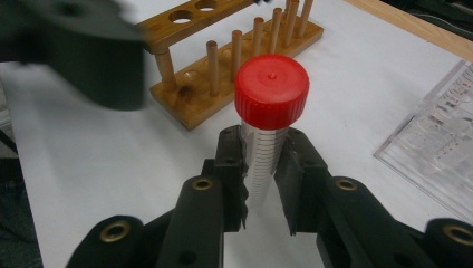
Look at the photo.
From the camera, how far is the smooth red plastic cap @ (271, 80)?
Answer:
5 centimeters
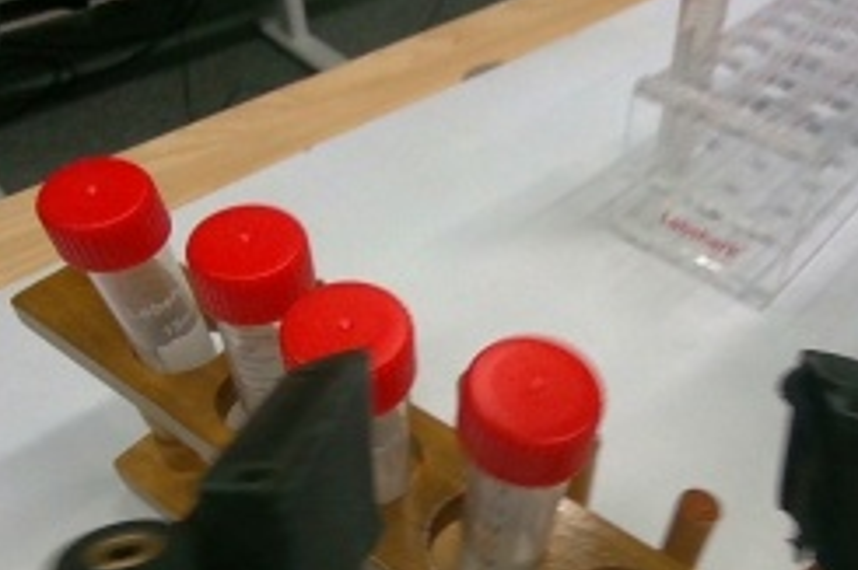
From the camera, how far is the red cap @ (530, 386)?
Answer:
10 centimeters
